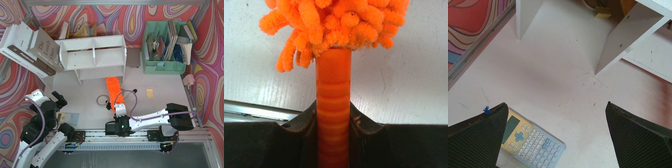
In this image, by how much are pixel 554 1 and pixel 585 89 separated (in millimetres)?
307

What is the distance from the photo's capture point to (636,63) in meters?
0.36

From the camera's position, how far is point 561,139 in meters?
0.38

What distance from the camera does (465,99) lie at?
1.161ft

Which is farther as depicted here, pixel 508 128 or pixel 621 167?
pixel 508 128

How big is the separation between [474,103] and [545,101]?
0.17m

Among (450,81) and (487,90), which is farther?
(450,81)

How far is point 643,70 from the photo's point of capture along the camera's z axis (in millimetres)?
514

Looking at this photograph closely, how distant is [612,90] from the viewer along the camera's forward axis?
45.9cm

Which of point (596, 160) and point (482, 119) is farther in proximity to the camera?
point (596, 160)

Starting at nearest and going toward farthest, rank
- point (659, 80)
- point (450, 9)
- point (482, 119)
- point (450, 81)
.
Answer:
1. point (482, 119)
2. point (450, 9)
3. point (450, 81)
4. point (659, 80)

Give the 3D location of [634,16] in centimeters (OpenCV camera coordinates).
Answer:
(16.9, -15.4, 36.0)

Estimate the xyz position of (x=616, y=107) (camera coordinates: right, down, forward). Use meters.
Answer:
(0.045, 0.019, 0.127)

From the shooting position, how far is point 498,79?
0.39m

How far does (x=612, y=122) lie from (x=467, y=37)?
0.44 meters

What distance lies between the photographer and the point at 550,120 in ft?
1.26

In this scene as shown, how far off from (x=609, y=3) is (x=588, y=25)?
0.14 meters

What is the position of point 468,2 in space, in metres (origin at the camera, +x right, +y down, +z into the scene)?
(-0.214, -0.188, 0.364)

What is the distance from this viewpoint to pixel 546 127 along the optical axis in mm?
376

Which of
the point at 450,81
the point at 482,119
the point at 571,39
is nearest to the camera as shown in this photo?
the point at 482,119

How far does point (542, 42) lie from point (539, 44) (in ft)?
0.04

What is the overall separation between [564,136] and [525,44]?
26.7 cm

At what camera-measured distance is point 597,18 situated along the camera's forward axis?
1.771 ft
